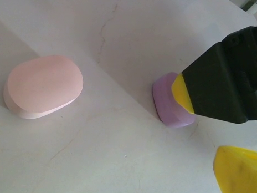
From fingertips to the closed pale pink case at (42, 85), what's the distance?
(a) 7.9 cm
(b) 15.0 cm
a

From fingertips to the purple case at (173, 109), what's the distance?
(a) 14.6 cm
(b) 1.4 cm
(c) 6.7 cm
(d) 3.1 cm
a

